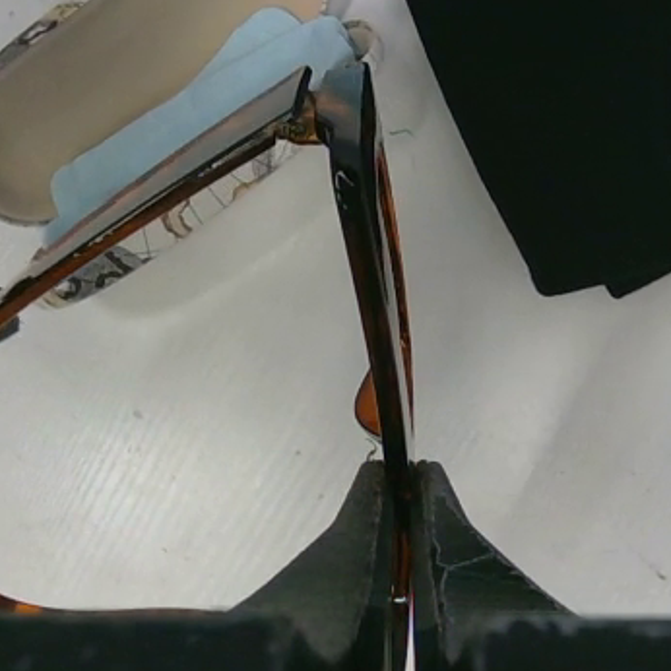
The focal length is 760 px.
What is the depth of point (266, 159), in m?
0.26
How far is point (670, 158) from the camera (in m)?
0.28
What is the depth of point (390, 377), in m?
0.11
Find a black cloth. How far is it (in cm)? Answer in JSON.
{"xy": [668, 101], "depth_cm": 27.8}
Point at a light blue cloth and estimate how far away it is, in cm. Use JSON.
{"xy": [270, 47], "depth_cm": 29.3}
